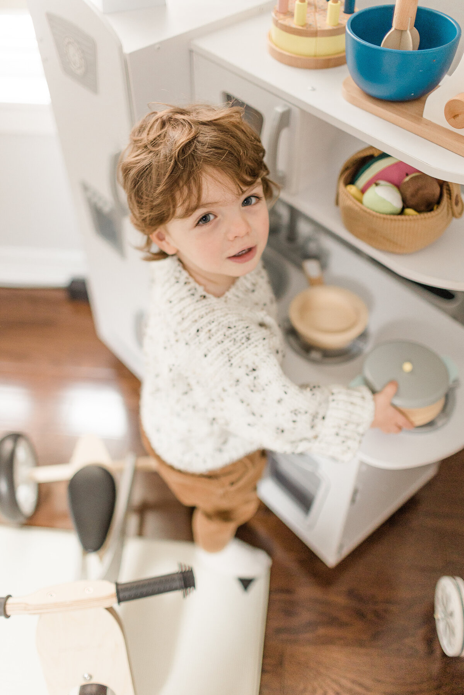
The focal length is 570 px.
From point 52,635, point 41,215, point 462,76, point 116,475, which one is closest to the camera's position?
point 462,76

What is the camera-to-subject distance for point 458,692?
124cm

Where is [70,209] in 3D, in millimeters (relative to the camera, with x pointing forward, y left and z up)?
(1940, 553, 473)

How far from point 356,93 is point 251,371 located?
0.45 meters

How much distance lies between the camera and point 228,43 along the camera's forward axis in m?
1.03

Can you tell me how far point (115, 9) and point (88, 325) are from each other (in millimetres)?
1146

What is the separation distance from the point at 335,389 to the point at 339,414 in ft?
0.15

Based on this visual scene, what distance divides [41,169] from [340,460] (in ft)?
4.68

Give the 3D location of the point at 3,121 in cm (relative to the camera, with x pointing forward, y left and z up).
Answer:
(171, 69, 68)

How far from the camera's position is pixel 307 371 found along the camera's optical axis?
1.19 meters

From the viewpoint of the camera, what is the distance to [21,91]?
167cm

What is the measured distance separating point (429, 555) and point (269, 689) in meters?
0.51

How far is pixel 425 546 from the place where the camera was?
1456mm

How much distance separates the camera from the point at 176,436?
1086 millimetres

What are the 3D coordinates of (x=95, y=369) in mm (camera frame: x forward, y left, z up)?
(1877, 453, -72)

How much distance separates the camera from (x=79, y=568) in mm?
1258

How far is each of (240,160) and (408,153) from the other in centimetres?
23

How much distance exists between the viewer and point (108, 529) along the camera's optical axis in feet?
3.99

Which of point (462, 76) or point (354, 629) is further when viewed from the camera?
point (354, 629)

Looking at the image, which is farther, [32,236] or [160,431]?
[32,236]

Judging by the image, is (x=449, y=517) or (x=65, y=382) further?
(x=65, y=382)

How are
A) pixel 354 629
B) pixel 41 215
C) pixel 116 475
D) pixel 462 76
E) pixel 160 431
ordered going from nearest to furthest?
1. pixel 462 76
2. pixel 160 431
3. pixel 354 629
4. pixel 116 475
5. pixel 41 215

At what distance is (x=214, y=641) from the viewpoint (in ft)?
4.32
